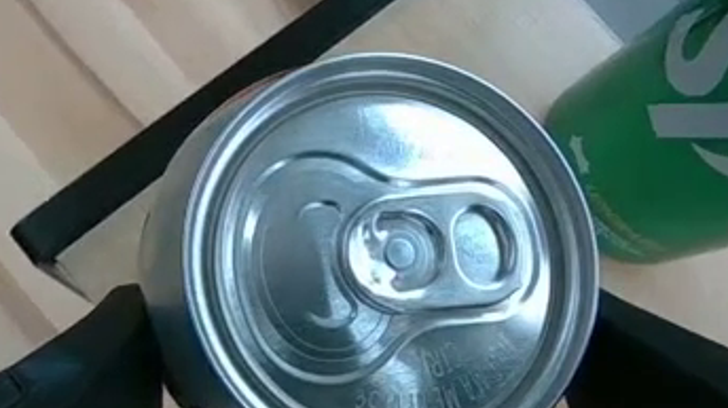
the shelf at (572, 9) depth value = 251 millimeters
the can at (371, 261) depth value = 85 millimeters
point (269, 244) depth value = 83 millimeters
